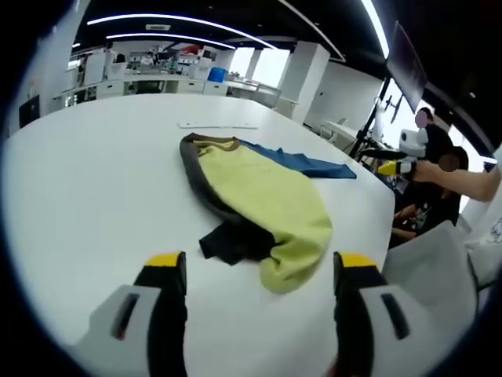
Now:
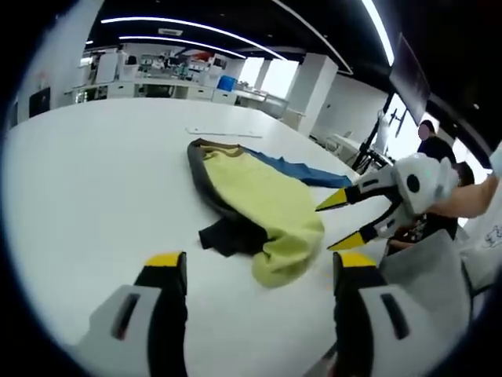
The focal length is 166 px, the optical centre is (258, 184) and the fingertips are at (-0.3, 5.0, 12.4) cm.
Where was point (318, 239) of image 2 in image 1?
[328, 238]
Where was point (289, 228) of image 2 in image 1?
[296, 229]
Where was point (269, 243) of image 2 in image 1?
[277, 247]
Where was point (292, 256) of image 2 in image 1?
[302, 260]
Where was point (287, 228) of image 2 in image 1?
[294, 229]
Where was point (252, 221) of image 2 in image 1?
[256, 223]
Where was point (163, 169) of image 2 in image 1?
[155, 169]
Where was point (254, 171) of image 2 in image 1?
[253, 166]
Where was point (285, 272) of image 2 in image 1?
[295, 278]
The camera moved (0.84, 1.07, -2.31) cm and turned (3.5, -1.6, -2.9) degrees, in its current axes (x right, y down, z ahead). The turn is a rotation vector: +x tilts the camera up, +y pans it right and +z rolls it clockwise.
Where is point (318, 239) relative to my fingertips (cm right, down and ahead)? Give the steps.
In image 1: (328, 238)
Lens distortion: small
Without the rotation = (328, 238) rotated by (-3.5, 1.6, 2.9) degrees = (332, 254)
Parallax in y = 254 - 239 = 15 px
Pixels from centre = 254 - 184 = 70 px
Depth = (focal length * move down - pixels from centre * move ahead) / parallax = (166 * 1.07 - 70 * (-2.31)) / 15 = (177.62 - (-161.7)) / 15 = 339.32 / 15 = 22.6 cm
Right of the camera: about 9.1 cm
Down from the camera: about 8.3 cm
Offset = (right, down, depth) - fingertips = (9.1, 8.3, 22.6) - (-0.3, 5.0, 12.4) = (9.4, 3.3, 10.2) cm
Between the fingers? no
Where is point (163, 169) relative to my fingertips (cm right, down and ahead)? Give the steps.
In image 1: (155, 169)
Lens distortion: too large to triangulate
Depth by eye: about 28.4 cm
Right of the camera: about -18.5 cm
Down from the camera: about -2.9 cm
Offset = (right, down, depth) - fingertips = (-18.5, -2.9, 28.4) - (-0.3, 5.0, 12.4) = (-18.2, -7.9, 16.0) cm
Between the fingers? no
